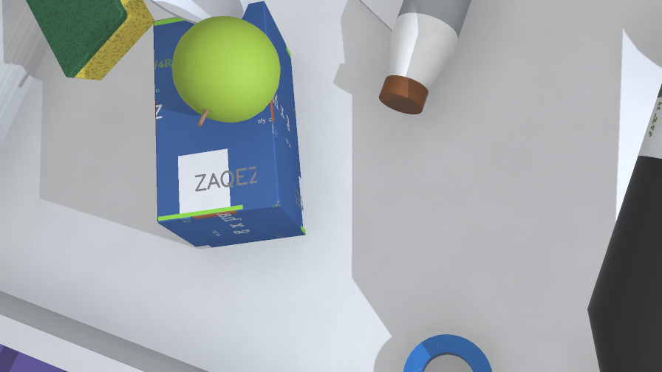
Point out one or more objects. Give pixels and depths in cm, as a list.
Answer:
- box [226, 159]: 45.3 cm
- bottle [420, 50]: 48.7 cm

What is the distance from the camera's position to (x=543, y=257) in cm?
47.7

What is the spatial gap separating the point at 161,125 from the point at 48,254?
14.7 centimetres

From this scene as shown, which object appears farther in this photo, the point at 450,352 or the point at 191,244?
the point at 191,244

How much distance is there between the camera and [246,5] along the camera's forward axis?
0.450m

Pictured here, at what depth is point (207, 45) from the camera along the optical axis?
1.336ft

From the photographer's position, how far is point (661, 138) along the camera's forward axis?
1.117 feet

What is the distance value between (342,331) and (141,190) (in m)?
0.176

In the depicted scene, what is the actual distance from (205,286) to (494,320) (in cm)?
19.0

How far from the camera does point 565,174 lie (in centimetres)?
49.0

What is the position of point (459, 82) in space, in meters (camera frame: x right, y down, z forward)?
(0.088, -0.071, 0.522)

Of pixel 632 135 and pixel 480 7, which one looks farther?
pixel 480 7

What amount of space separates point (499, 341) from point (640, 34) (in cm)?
22.6

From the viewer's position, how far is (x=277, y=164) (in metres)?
0.451

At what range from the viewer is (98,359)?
33.4 cm

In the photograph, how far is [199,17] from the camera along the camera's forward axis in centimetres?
48.3

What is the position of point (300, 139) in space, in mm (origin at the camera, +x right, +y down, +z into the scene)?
(-21, -33, 530)

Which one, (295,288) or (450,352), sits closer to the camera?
(450,352)
